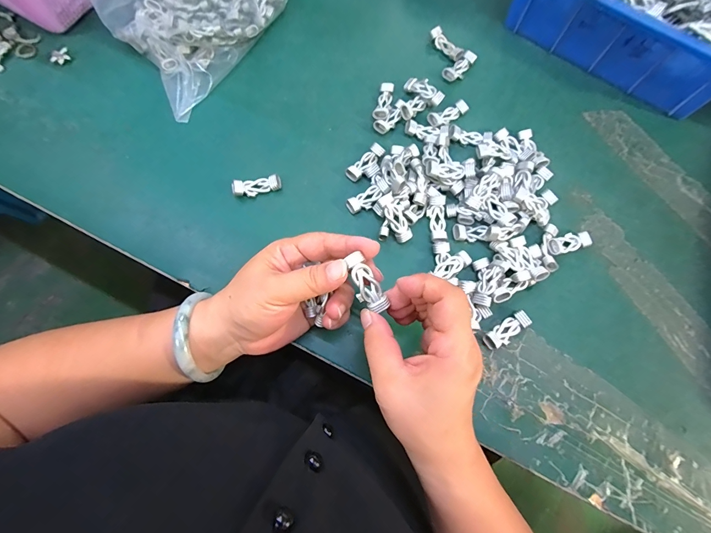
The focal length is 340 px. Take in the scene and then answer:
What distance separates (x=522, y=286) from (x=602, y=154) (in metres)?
0.179

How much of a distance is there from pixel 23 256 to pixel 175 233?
1.043 meters

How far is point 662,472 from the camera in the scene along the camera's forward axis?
272 millimetres

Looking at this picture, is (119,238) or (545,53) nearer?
(119,238)

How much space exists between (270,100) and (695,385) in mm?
474

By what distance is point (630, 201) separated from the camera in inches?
13.40

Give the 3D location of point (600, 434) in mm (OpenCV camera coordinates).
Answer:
(198, 136, 279)

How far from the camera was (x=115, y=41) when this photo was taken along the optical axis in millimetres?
372

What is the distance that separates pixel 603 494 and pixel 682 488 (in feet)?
0.204

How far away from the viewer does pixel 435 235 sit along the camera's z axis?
319 millimetres

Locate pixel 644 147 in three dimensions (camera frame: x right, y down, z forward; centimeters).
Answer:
(29.8, -12.3, 35.6)

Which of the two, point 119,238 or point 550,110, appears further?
point 550,110

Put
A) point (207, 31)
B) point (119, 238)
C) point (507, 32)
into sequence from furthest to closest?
1. point (507, 32)
2. point (207, 31)
3. point (119, 238)

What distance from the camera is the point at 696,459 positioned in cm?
27.6

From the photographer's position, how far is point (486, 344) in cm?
29.3

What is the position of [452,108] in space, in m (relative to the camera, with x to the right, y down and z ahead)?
(0.101, -0.165, 0.360)

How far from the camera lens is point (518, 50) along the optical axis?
391 millimetres

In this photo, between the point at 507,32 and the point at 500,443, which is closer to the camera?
the point at 500,443

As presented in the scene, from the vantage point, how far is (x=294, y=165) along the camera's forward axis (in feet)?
1.137

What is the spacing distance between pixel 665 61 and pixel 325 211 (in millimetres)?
358

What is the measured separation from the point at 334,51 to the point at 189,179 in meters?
0.215

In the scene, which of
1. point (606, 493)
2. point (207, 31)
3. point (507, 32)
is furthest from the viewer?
point (507, 32)

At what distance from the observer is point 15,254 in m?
0.990
